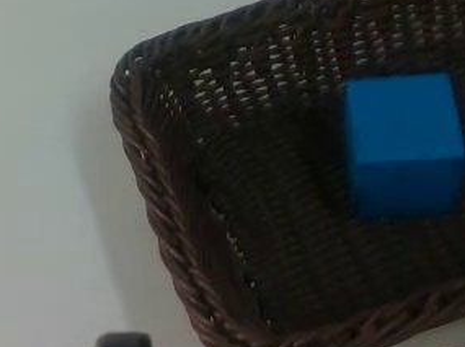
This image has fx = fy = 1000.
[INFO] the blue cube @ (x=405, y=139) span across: 0.052 m
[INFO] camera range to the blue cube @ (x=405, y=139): 0.463 m
